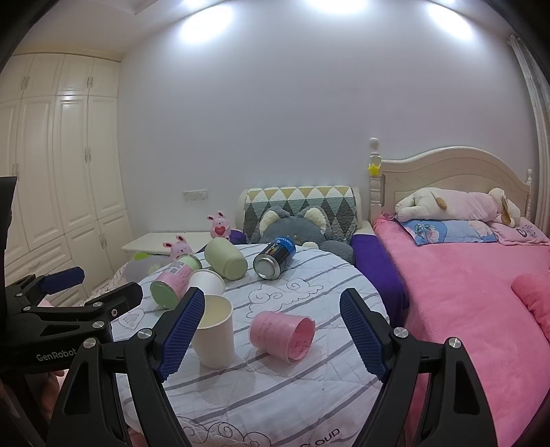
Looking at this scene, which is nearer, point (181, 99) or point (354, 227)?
point (354, 227)

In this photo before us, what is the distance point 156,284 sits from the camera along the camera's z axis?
35.3cm

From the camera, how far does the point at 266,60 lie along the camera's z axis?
1.048 metres

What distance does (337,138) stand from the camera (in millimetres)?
1154

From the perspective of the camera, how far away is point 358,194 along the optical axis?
3.826 feet

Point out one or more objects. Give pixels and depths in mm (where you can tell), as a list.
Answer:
- pink bed [464, 292]
- pink cup [283, 335]: 232 mm

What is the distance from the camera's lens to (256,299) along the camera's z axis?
390 mm

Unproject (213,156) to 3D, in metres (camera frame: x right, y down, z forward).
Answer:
(-0.410, -0.560, 1.395)

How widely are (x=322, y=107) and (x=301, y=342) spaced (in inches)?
50.34

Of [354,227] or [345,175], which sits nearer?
[354,227]

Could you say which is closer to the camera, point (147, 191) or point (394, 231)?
point (394, 231)

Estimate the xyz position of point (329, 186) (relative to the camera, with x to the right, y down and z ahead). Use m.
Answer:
(0.355, -0.306, 1.250)

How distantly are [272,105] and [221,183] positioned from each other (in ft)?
2.126

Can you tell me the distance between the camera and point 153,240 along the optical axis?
1.563m

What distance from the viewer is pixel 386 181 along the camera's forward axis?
1141mm

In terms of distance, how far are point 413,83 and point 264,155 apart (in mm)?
1147

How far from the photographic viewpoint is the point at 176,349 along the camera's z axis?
78 mm

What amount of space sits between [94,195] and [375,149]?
227.1cm
